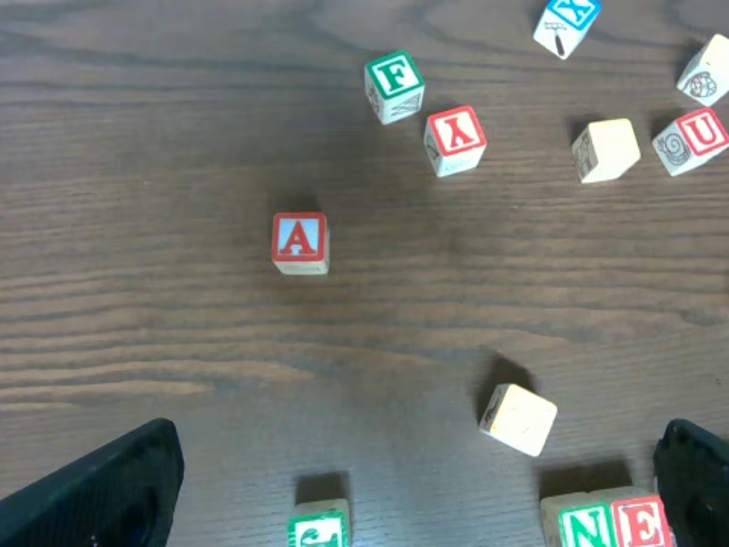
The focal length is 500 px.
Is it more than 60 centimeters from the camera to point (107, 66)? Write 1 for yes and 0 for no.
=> 0
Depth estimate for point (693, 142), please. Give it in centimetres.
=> 30.3 centimeters.
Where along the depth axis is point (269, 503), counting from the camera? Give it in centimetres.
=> 28.6 centimeters.
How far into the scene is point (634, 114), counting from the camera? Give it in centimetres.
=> 34.2 centimeters.
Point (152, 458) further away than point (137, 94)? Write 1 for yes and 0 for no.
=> 0
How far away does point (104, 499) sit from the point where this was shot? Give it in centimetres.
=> 7.9 centimeters.
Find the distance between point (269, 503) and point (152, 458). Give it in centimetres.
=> 21.9 centimeters.
